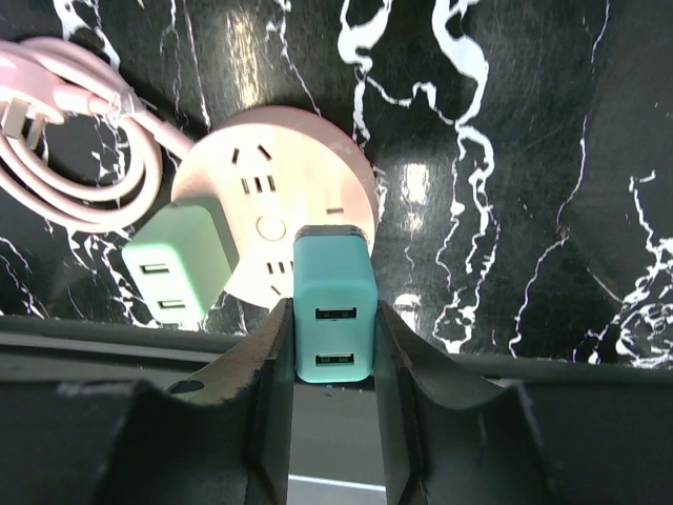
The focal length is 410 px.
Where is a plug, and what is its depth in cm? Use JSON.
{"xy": [334, 283], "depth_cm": 12.3}
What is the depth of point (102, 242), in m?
0.26
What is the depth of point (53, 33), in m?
0.19
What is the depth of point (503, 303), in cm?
23.8
